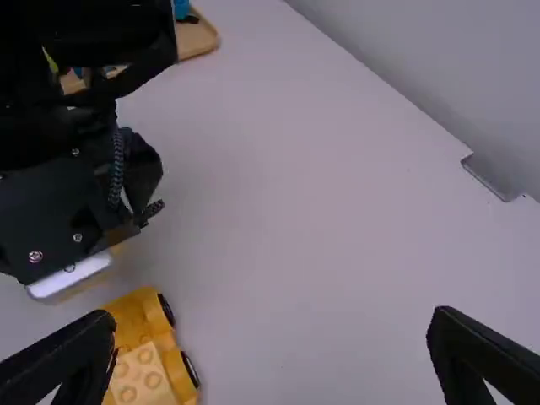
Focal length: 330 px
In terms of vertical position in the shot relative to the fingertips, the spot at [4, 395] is further down.
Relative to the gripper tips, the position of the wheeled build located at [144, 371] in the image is lower.
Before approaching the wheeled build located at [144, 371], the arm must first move 8.1 centimetres left and 11.3 centimetres down.
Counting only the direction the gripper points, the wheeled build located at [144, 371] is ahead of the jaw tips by 7.1 centimetres.
